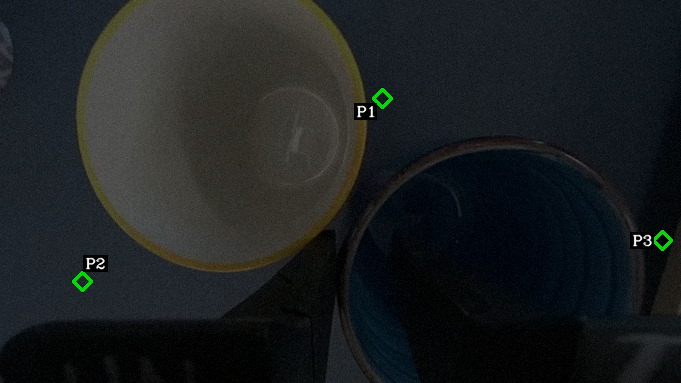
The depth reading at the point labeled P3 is 19 centimetres.
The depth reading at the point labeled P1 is 21 centimetres.
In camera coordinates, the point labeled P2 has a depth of 23 centimetres.
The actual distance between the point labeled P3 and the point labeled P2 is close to 36 centimetres.
